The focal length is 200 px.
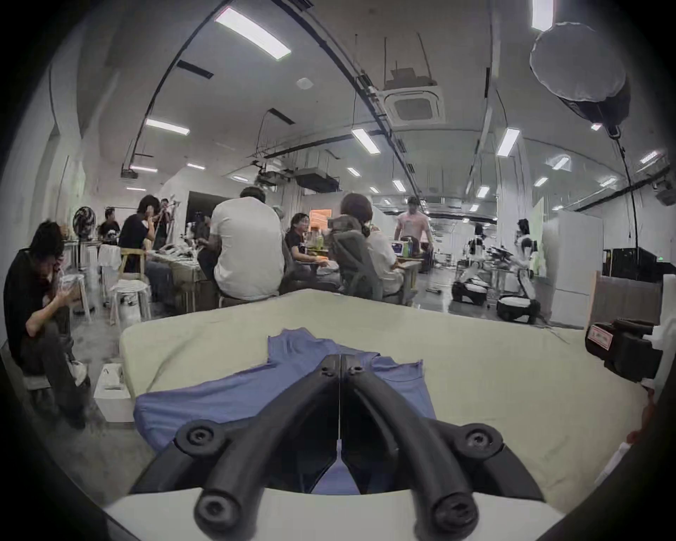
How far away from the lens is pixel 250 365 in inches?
17.20

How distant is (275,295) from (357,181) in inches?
286.90

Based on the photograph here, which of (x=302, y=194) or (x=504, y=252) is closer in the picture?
(x=504, y=252)

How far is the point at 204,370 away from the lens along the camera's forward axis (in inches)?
14.53

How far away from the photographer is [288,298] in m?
1.084

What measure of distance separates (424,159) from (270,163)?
219.53 inches

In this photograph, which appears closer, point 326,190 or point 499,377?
point 499,377

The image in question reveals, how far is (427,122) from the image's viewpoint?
275.6 centimetres

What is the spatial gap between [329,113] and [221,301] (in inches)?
214.95

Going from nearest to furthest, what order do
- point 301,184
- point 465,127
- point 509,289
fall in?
point 509,289 < point 465,127 < point 301,184

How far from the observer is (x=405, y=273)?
4.808 ft

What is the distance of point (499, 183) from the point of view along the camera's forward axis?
416.4 cm

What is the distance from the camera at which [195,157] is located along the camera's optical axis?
488.0cm

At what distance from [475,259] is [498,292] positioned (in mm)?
874

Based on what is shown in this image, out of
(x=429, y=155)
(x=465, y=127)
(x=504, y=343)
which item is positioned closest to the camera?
(x=504, y=343)

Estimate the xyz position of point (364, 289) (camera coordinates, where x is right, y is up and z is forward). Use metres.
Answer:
(0.183, -0.130, 1.391)

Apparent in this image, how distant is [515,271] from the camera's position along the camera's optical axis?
7.705 ft

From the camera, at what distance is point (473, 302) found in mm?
3203

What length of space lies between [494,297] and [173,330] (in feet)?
14.640

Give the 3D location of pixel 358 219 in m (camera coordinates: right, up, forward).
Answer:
(0.131, 0.332, 1.249)

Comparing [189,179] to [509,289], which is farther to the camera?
[189,179]

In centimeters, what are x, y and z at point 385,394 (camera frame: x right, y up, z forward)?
(2.0, -5.3, 7.4)

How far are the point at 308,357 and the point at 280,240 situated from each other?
35.87 inches
